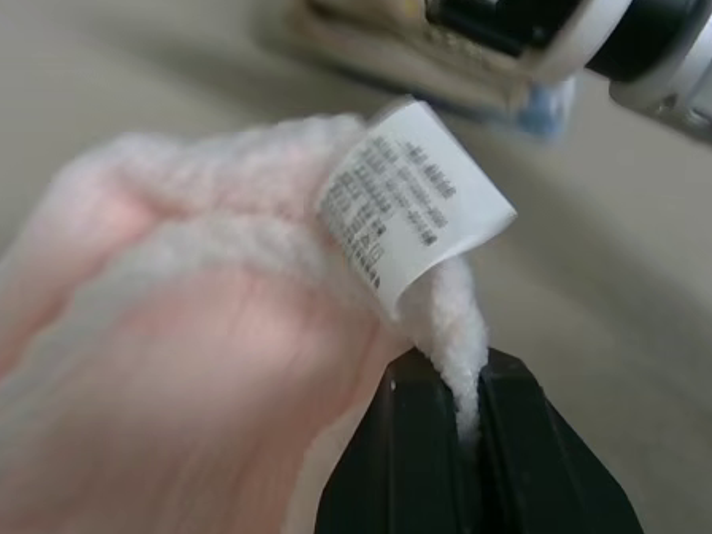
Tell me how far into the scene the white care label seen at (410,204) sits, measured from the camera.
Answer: about 9.0cm
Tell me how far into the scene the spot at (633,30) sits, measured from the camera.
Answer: about 18.3cm
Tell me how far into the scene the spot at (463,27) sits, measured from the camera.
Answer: about 17.9cm
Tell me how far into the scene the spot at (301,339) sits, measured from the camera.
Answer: about 11.2cm
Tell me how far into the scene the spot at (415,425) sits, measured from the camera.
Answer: about 6.8cm
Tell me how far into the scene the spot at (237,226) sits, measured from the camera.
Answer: about 11.4cm
